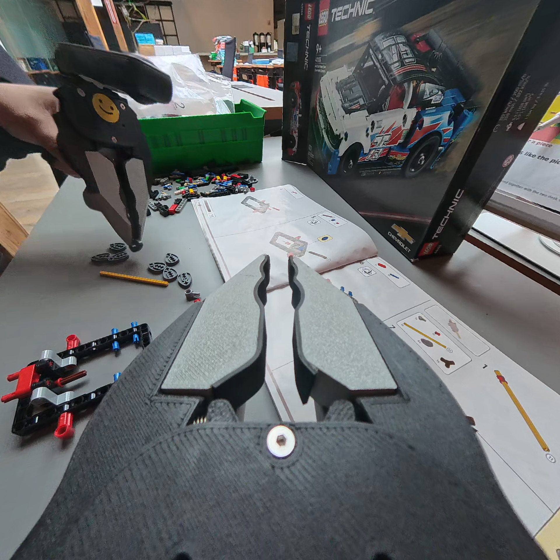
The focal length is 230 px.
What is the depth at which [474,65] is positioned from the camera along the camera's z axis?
0.19 meters

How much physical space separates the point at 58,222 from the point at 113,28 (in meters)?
6.78

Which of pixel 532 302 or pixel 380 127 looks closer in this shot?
pixel 532 302

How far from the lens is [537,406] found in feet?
0.56

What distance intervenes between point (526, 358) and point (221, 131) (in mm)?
587

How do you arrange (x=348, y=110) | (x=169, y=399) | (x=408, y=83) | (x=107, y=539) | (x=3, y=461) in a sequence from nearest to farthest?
1. (x=107, y=539)
2. (x=169, y=399)
3. (x=3, y=461)
4. (x=408, y=83)
5. (x=348, y=110)

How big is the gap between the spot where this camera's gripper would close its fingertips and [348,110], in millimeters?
350

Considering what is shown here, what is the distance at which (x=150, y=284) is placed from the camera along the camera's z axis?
0.878 ft

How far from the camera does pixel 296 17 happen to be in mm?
417

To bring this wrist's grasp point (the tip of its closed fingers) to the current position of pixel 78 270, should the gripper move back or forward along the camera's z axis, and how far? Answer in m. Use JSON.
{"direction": "forward", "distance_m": 0.132}

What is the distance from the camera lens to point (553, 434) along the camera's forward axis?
15.8 cm

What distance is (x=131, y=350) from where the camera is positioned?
0.680 ft

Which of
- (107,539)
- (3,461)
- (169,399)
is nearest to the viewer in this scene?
(107,539)

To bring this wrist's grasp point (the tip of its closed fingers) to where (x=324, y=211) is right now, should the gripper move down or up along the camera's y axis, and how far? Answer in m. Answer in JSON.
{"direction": "up", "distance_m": 0.096}

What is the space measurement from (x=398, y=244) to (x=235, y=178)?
1.107 ft

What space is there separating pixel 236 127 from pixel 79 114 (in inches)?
13.25

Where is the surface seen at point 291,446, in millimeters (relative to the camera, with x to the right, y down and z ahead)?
(2, 36, 50)

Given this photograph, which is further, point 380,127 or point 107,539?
point 380,127

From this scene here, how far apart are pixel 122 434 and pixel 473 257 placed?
0.39m

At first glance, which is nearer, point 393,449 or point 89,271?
point 393,449

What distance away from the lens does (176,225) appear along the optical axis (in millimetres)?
361

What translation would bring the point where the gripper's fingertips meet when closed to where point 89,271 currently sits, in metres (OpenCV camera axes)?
(-0.229, 0.004, 0.131)

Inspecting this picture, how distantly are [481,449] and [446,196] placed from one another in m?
0.26

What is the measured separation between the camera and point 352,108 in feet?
1.18

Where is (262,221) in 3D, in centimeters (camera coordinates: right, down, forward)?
(-2.7, -9.2, 36.6)

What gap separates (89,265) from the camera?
29.2cm

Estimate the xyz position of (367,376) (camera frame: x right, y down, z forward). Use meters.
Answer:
(0.025, 0.028, 0.067)
